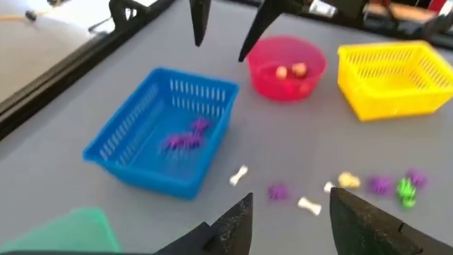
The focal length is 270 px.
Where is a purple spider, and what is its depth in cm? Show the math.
Pixel: (381, 184)
Edge pixels: (369, 185), (392, 185)
Apparent span = 392 − 369 = 23 px
Real span ≈ 2.7 cm
Depth = focal length × real span ÷ apparent span = 270 × 2.7 ÷ 23 = 31.7 cm
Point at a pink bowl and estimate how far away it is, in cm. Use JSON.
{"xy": [283, 50], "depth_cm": 44.3}
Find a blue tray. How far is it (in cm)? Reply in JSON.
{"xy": [176, 96], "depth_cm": 35.9}
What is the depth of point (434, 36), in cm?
52.9
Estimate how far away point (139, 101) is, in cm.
31.4
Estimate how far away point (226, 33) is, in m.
0.506
